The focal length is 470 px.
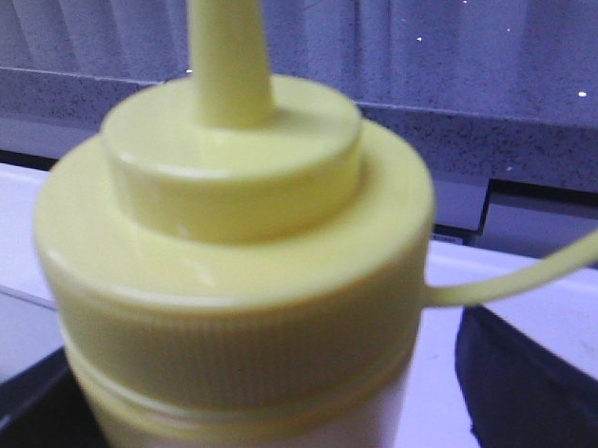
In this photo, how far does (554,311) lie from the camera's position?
0.270 metres

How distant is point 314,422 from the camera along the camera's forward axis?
7.3 centimetres

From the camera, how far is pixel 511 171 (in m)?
0.276

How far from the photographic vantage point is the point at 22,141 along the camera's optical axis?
1.436 feet

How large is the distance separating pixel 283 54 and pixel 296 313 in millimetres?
357

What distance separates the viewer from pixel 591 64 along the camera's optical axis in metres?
0.336

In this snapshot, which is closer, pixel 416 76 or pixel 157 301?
pixel 157 301

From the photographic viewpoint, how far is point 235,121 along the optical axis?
6.8 centimetres

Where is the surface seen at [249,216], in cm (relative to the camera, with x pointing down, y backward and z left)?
(-0.1, -6.1, 0.6)

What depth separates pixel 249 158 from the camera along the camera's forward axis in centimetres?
6.2

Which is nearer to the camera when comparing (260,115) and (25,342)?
(260,115)

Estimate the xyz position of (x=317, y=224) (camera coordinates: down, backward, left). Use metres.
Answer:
(0.000, -0.067, -0.003)

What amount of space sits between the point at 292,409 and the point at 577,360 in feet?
0.751

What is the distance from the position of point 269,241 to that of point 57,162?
439mm

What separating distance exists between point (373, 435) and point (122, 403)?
2.42 inches

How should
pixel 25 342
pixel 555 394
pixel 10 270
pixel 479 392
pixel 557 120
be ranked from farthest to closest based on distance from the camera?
pixel 10 270 → pixel 557 120 → pixel 25 342 → pixel 479 392 → pixel 555 394

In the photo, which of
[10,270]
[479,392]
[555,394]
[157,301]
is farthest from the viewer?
[10,270]

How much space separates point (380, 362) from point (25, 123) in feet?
1.433

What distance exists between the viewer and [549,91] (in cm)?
29.3

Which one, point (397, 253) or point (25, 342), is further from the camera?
point (25, 342)

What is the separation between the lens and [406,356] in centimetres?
10.4

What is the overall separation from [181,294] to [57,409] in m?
0.040

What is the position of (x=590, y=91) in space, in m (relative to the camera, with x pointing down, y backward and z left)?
(-0.082, -0.291, -0.180)
